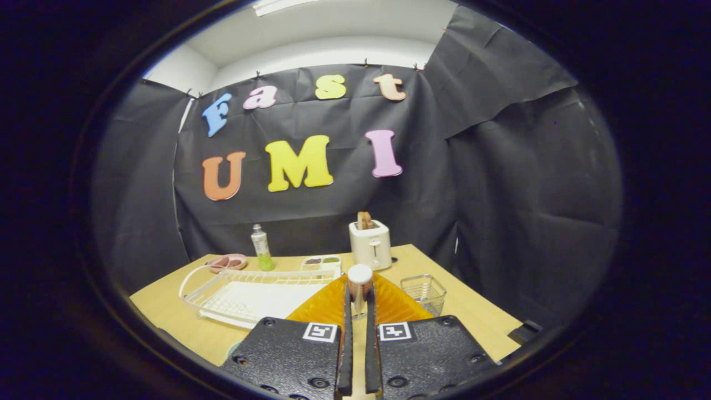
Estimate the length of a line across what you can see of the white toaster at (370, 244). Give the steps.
Real span ≈ 13.1 cm
Edge pixels: (351, 247), (390, 243)
Apparent span = √((390 − 351)² + (247 − 243)²) = 39 px
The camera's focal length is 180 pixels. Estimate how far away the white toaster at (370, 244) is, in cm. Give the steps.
Distance from the camera = focal length × real span ÷ apparent span = 180 × 13.1 ÷ 39 = 60.5 cm
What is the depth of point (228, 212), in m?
0.780
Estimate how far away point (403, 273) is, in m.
0.535
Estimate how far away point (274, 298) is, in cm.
37.2
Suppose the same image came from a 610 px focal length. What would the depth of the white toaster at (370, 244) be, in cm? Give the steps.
Distance from the camera = focal length × real span ÷ apparent span = 610 × 13.1 ÷ 39 = 204.9 cm
